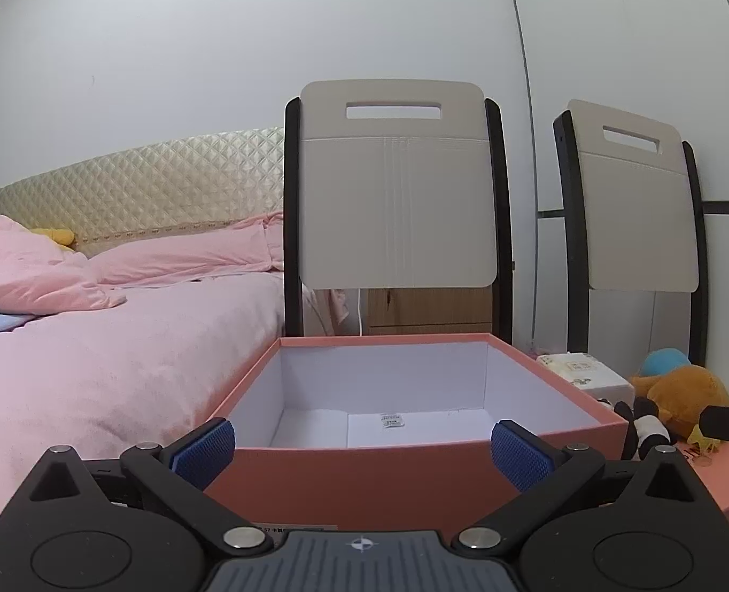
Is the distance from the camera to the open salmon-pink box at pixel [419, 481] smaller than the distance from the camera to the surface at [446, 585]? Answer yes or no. no
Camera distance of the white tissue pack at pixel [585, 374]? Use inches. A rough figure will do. 16 in
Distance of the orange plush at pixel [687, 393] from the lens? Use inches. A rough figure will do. 13 in
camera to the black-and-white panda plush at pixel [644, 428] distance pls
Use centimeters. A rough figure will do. 29 cm
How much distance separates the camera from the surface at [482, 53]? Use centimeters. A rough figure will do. 136 cm
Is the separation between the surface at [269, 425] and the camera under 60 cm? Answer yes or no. yes
